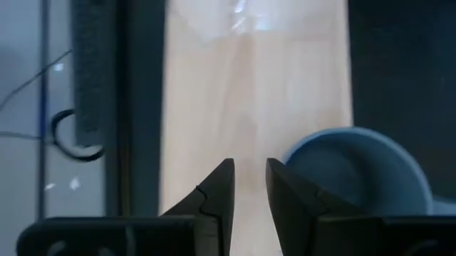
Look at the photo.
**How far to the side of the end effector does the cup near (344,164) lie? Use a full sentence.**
The lateral move that lines the hand up with the cup near (344,164) is 9.8 cm to the right.

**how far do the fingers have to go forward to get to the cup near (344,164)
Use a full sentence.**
Along the tool axis, the cup near (344,164) sits beyond the tool tip by 9.7 cm.

